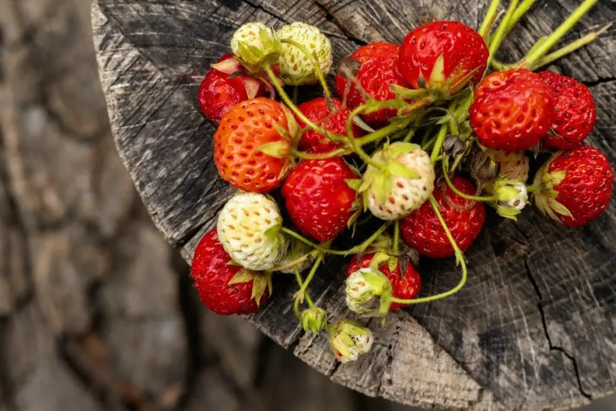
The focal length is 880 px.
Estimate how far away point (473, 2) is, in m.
0.242
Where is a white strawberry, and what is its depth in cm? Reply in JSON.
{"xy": [398, 181], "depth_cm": 19.9}
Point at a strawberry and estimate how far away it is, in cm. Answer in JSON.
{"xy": [254, 144], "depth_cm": 20.8}
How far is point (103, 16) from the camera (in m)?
0.235
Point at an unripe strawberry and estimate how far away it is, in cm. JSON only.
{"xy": [252, 231], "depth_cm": 20.7}
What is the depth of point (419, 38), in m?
0.206
